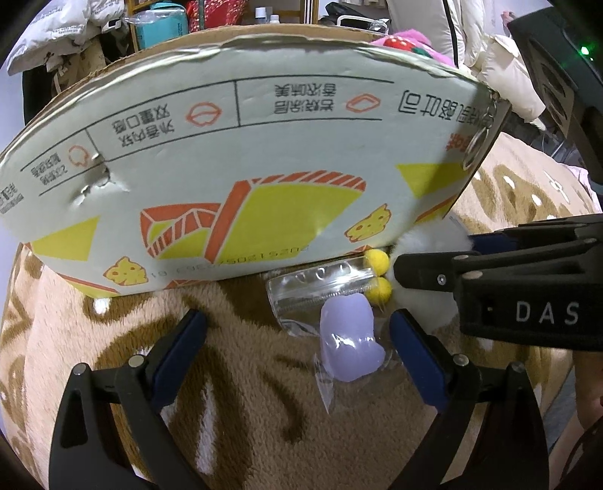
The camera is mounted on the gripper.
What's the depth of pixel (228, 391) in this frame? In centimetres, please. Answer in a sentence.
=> Pixel (228, 391) sits about 9.7 centimeters away.
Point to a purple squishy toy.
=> (348, 339)
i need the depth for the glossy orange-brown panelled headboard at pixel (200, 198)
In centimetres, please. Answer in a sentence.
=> I'd need a view that shows the glossy orange-brown panelled headboard, and this one doesn't.
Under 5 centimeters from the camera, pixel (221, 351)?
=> no
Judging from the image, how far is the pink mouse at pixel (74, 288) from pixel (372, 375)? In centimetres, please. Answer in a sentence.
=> I don't see any pink mouse in this image.
